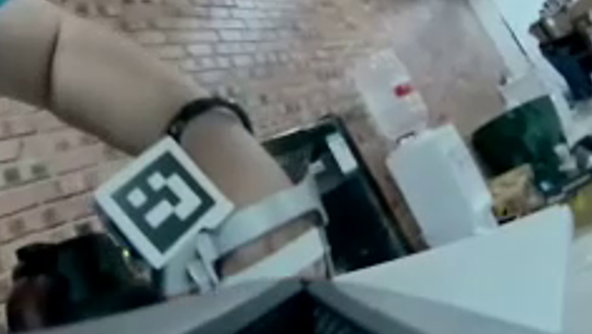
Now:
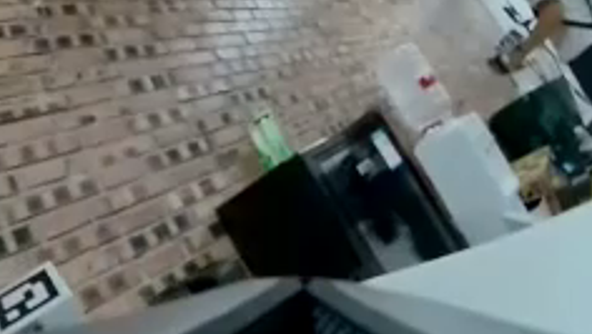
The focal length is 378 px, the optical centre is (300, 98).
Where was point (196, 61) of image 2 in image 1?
[165, 55]
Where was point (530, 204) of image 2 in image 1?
[503, 221]
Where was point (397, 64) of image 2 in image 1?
[374, 71]
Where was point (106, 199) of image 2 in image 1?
[56, 184]
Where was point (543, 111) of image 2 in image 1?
[527, 129]
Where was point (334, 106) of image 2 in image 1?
[306, 110]
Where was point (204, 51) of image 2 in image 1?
[174, 45]
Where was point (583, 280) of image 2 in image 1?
[499, 302]
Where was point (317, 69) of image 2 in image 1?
[291, 71]
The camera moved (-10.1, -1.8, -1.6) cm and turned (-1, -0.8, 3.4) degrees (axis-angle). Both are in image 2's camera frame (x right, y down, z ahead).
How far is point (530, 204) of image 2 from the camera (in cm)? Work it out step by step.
Match in image 1: (503, 221)
Lens distortion: too large to triangulate
Estimated depth: about 182.4 cm
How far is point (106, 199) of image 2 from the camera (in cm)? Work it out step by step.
Match in image 1: (56, 184)
Lens distortion: too large to triangulate
Estimated depth: about 87.1 cm
